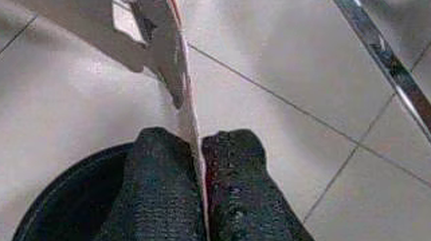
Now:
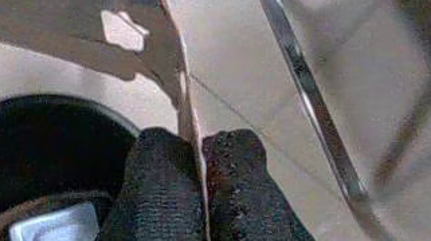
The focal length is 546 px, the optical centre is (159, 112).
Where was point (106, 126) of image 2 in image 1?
hidden
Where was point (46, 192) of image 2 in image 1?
out of view
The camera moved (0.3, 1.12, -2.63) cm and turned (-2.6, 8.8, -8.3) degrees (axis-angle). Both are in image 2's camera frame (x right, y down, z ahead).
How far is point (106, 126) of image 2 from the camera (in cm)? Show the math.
Match in image 1: hidden, so can't triangulate
Estimated depth: about 53.6 cm
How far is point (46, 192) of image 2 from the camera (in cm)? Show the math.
Match in image 1: out of view, so can't triangulate
Estimated depth: about 67.4 cm
